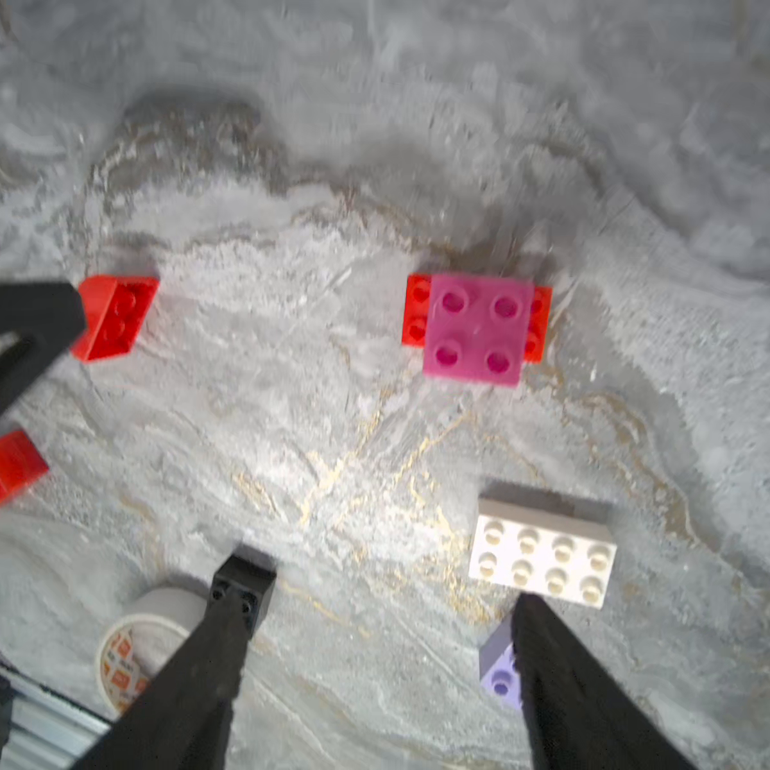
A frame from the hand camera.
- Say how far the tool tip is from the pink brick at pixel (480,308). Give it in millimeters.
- About 87 mm.
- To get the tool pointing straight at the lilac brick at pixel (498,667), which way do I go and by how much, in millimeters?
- 58 mm to the right; 137 mm down.
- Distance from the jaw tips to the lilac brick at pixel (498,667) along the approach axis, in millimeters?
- About 75 mm.
